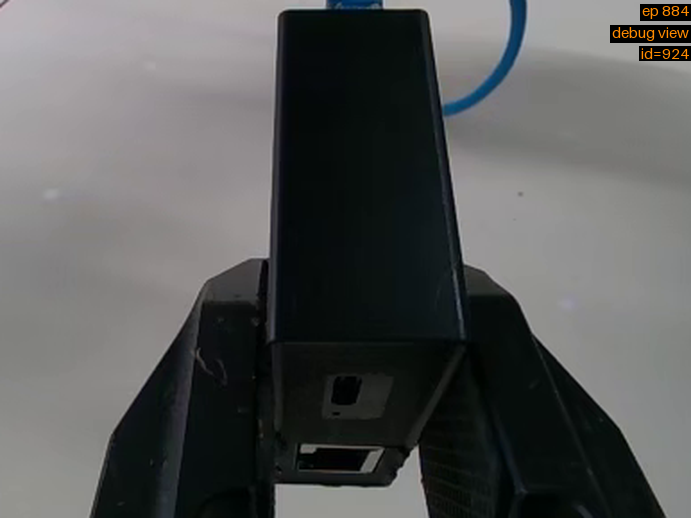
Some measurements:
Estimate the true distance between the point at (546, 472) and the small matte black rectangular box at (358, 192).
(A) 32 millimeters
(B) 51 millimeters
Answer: (A) 32 millimeters
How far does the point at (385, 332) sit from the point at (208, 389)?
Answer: 18 millimeters.
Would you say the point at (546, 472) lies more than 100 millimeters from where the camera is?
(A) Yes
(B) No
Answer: (B) No
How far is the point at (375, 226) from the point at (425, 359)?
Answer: 14 millimeters.
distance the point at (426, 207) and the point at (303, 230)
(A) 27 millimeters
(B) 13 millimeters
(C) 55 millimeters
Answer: (B) 13 millimeters
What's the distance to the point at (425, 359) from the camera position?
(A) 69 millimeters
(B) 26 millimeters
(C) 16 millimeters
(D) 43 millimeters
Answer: (A) 69 millimeters
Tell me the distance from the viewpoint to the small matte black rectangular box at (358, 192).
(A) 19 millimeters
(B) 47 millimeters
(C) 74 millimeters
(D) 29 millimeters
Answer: (C) 74 millimeters
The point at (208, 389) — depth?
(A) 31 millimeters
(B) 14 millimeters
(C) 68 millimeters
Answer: (C) 68 millimeters
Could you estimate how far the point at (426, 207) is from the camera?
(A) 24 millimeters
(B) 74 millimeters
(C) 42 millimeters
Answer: (B) 74 millimeters
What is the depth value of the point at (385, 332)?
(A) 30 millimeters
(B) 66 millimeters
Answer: (B) 66 millimeters
